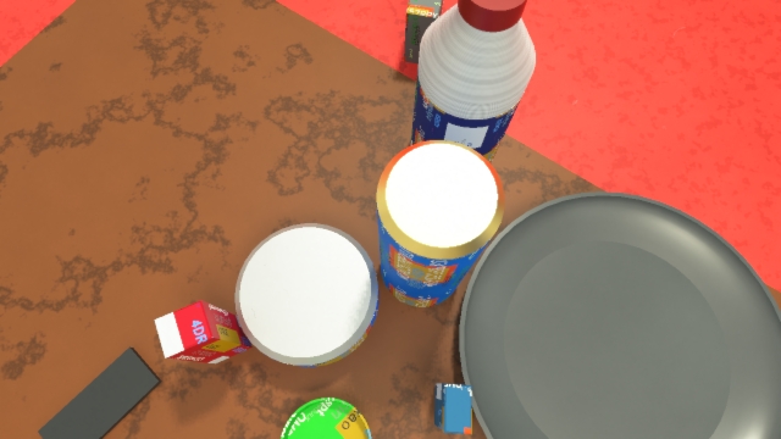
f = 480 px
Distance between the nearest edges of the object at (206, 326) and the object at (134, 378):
3.3 centimetres
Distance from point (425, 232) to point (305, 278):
11.8 centimetres
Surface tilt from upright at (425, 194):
90 degrees
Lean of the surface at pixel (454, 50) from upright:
30 degrees
